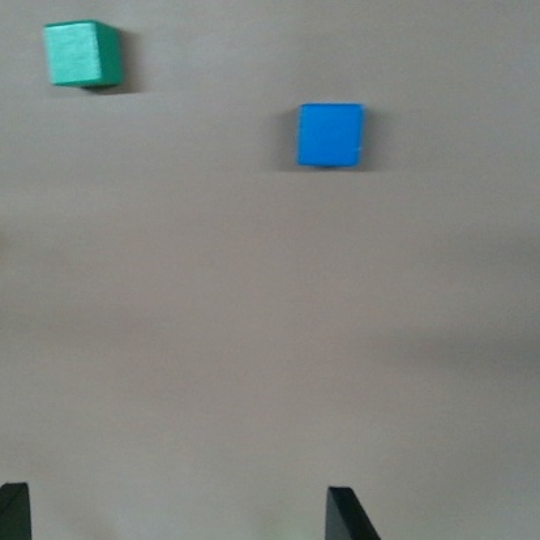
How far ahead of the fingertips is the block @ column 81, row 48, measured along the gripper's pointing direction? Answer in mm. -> 309 millimetres
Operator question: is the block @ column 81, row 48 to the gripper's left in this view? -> yes
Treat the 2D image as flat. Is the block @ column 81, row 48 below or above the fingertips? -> above
